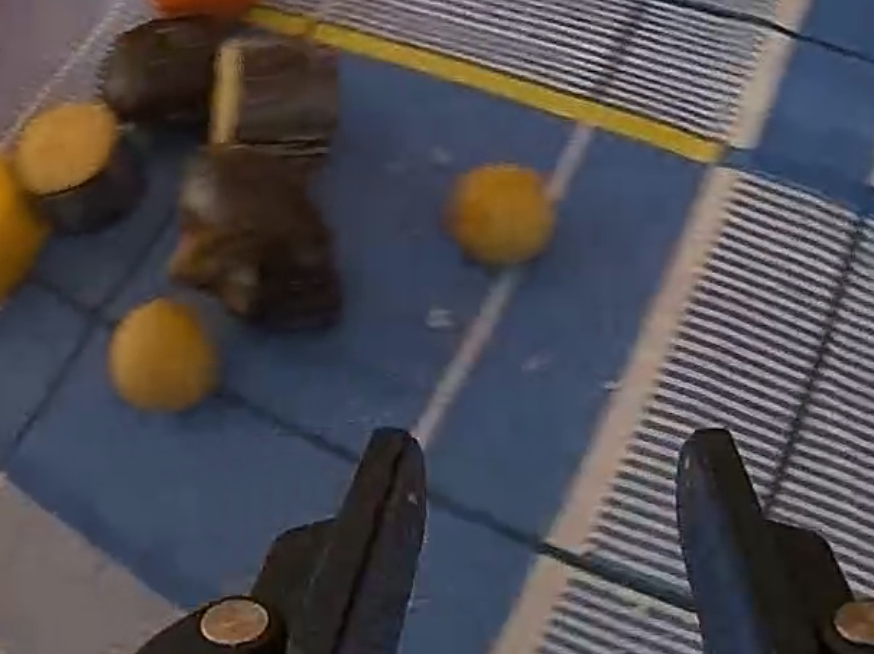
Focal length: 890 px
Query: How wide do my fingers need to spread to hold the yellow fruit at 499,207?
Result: The estimated width of the yellow fruit at 499,207 is 1.0 in.
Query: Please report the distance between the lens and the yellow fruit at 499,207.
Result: As far as I can tell, the yellow fruit at 499,207 is 8.2 in from the camera.
